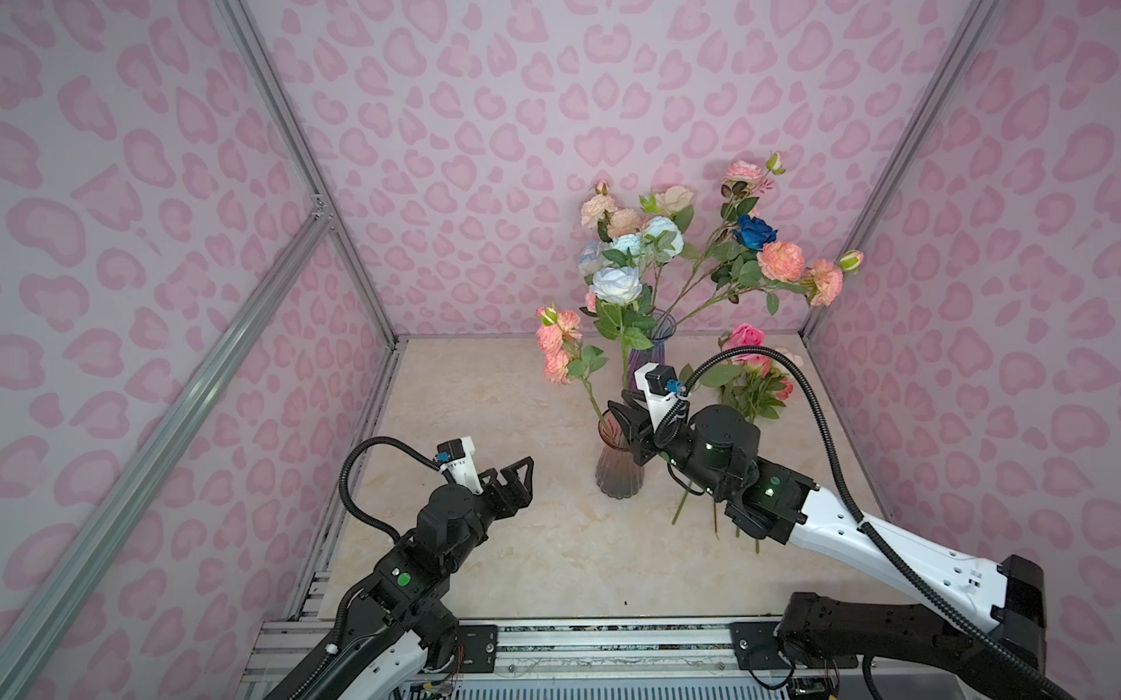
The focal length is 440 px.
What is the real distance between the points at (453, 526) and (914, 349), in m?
0.947
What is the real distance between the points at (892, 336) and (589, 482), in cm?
73.7
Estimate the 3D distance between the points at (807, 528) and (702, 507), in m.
0.449
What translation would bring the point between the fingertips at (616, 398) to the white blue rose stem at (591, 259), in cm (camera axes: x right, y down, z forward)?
-3.4, -25.4, 14.7
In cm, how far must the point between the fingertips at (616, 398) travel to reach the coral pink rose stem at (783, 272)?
33.3
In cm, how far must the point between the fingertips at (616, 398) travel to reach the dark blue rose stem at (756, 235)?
37.7
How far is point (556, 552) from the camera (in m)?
0.860
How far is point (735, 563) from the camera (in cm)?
84.8
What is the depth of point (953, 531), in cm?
81.3
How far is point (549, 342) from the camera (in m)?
0.670
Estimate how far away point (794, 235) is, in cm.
103.6
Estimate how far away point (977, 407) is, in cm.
75.4
